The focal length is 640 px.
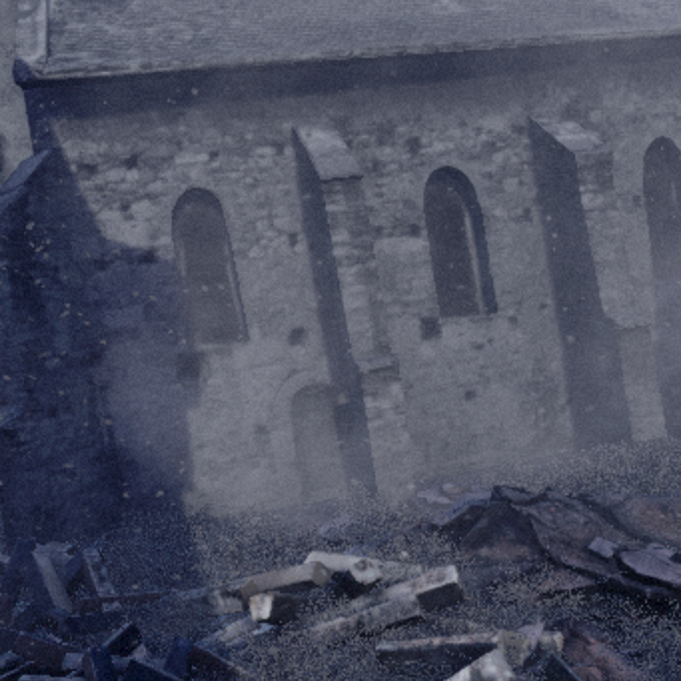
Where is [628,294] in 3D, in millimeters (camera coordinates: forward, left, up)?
(10965, -4632, 734)

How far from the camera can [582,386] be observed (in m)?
11.6

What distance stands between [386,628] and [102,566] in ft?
11.4

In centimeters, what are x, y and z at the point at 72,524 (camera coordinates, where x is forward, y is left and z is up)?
(894, 393, -269)

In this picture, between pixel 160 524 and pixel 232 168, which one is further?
pixel 232 168

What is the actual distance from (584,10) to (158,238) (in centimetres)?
901

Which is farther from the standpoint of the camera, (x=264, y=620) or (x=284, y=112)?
(x=284, y=112)

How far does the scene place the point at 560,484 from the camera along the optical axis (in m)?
8.50

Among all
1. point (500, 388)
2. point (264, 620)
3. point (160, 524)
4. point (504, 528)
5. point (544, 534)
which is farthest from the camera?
point (500, 388)

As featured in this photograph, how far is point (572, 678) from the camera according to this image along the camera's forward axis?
436 cm

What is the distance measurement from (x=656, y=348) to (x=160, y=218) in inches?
363

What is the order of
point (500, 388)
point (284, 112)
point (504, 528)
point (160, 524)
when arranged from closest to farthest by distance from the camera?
point (504, 528), point (160, 524), point (284, 112), point (500, 388)

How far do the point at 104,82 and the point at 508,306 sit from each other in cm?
772

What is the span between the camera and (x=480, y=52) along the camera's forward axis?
1145cm

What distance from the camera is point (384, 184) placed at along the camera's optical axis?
11117mm

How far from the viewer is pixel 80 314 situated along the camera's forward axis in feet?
31.6

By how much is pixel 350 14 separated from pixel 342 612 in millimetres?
10199

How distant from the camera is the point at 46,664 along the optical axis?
202 inches

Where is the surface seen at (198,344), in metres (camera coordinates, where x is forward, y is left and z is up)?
(10.54, 2.41, -0.07)

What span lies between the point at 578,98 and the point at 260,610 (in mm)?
10706

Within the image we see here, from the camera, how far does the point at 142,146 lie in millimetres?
10062

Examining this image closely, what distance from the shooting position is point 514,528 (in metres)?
6.56

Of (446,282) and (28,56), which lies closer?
(28,56)
